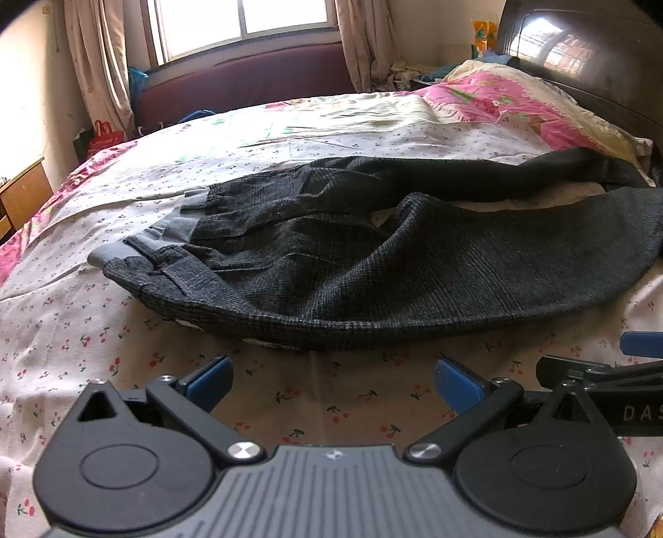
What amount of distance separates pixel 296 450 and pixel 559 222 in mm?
397

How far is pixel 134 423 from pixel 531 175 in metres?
0.476

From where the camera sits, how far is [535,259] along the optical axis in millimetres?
263

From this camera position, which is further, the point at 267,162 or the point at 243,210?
the point at 267,162

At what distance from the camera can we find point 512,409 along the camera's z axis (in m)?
0.078

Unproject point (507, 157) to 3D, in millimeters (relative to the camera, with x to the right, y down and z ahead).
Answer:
(327, -245, 476)

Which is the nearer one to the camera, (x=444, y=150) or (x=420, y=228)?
(x=420, y=228)

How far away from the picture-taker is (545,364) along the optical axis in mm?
133

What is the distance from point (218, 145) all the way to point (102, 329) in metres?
0.560

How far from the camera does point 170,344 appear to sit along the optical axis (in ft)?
0.731

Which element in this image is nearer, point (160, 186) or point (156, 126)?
point (160, 186)

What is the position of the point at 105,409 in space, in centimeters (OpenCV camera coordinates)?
(-7.3, 3.9, 7.3)

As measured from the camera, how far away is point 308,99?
1.005m

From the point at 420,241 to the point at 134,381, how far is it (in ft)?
0.895

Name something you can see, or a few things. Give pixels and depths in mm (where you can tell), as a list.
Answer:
- dark headboard [580, 54]
- window [245, 20]
- pink floral quilt [517, 99]: 599 mm
- cherry-print sheet [103, 331]: 234 mm

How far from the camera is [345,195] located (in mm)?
308

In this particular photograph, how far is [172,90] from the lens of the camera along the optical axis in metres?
1.661

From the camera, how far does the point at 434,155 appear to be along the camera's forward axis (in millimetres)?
524
